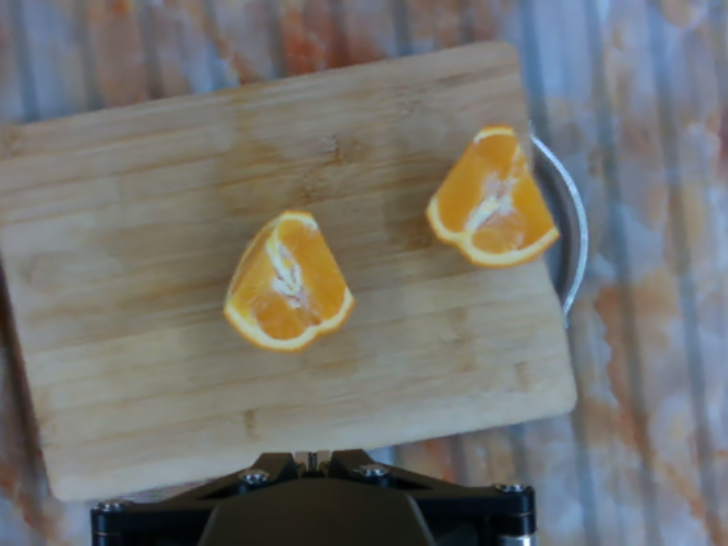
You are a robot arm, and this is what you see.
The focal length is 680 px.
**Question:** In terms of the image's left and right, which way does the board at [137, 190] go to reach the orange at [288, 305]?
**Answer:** Right.

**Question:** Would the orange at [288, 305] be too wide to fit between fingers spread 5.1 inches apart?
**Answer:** No.

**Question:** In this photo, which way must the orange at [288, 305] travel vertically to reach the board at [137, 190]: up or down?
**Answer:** Up.

